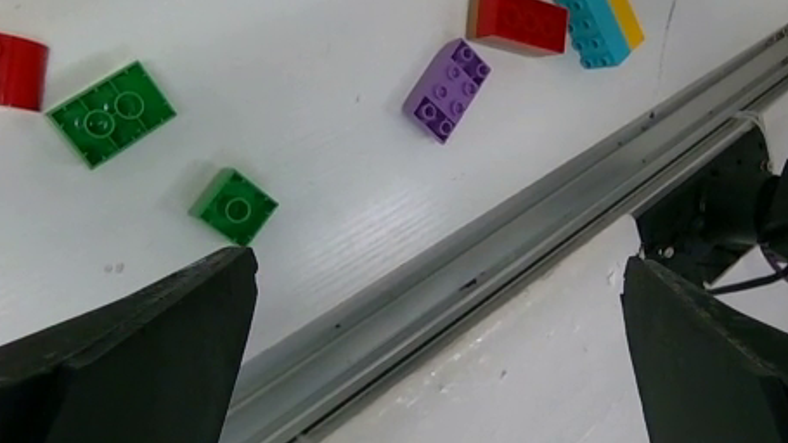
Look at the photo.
fingertips → the green brick at (125, 108) (inches) = 9.5
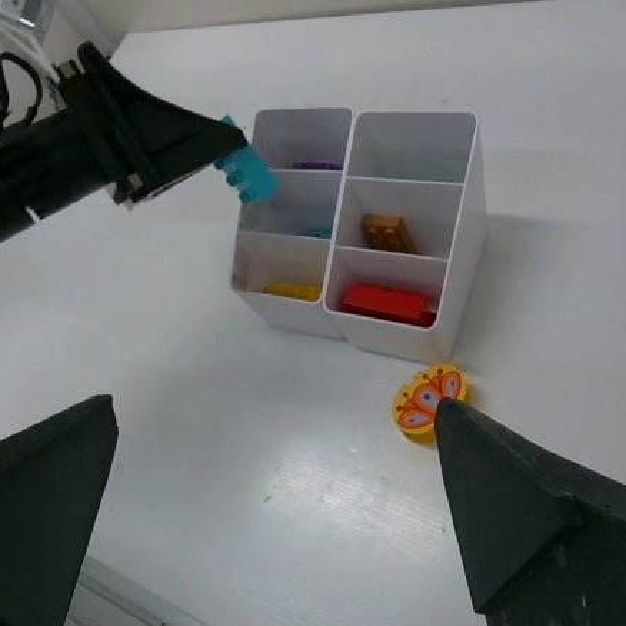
fingertips → the white six-compartment container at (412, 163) (inches) = 14.6
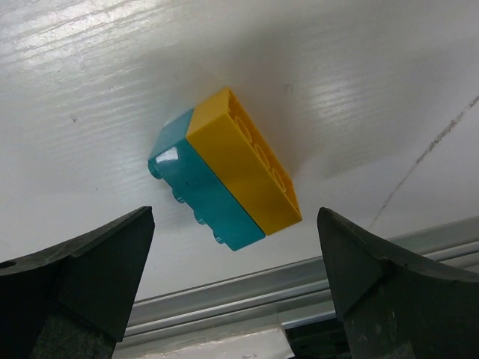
fingertips → the teal lego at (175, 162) (inches) = 1.8
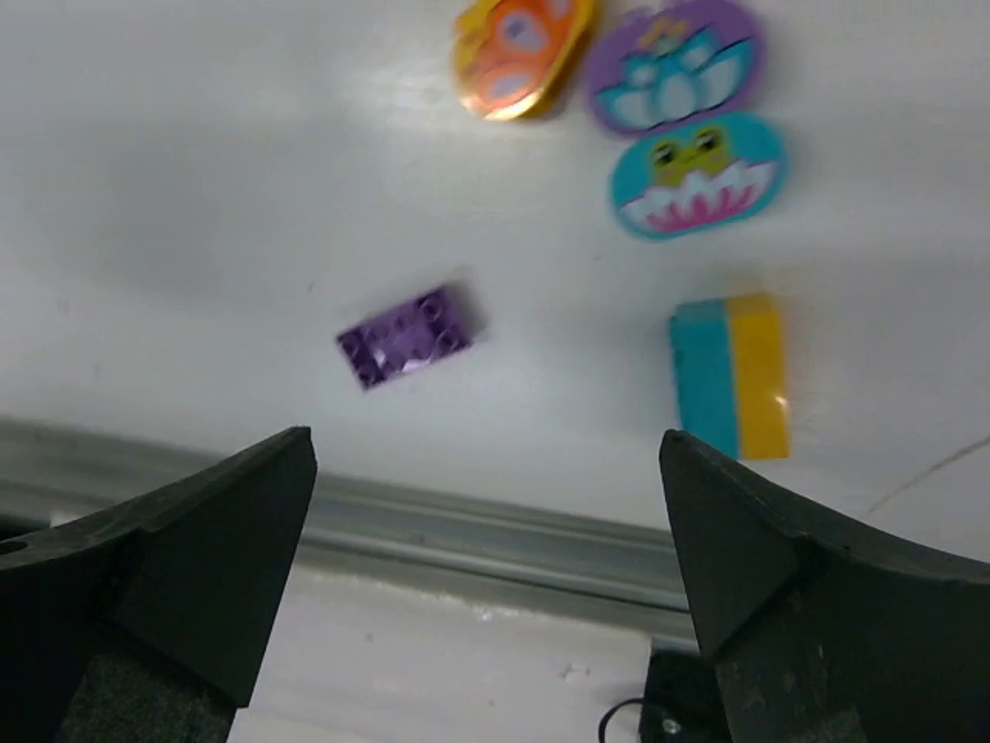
fingertips → the purple brick (inches) = 5.6
